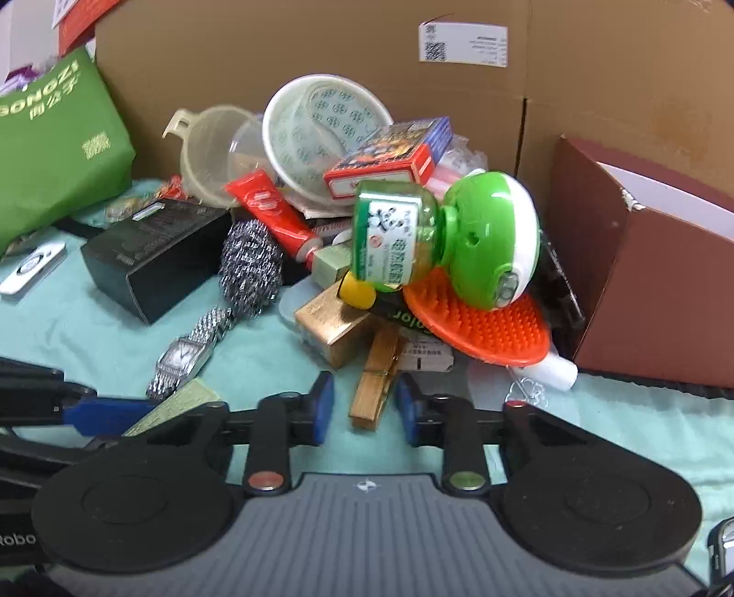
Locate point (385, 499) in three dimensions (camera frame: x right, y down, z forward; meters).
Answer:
(0.003, 0.033, 0.050)

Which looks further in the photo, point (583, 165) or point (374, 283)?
point (583, 165)

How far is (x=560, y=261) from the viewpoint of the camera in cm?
23.8

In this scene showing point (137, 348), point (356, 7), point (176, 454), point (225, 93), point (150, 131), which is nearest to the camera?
point (176, 454)

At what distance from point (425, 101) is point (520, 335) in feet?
0.81

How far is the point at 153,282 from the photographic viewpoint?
0.20 metres

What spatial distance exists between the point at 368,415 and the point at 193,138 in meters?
0.23

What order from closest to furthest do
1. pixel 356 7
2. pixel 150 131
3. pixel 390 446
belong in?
pixel 390 446, pixel 356 7, pixel 150 131

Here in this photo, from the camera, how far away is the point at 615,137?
0.775 ft

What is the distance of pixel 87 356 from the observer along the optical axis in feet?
0.58

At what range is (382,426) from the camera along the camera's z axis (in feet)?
0.51

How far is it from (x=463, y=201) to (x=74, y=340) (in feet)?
0.90

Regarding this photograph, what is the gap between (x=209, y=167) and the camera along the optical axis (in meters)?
0.25

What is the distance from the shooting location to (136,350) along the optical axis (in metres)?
0.19

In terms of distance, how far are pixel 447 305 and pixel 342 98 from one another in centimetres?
20.3

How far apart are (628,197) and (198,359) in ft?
0.79

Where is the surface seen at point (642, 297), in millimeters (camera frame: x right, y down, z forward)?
(145, -2, 140)

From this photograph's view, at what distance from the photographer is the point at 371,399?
0.15 m

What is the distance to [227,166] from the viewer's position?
27.7 centimetres

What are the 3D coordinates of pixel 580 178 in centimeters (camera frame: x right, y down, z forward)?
(15.0, -8.6, 19.9)

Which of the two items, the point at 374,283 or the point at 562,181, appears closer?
the point at 374,283

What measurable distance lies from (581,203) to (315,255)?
0.18 metres

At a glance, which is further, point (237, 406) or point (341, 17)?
point (341, 17)
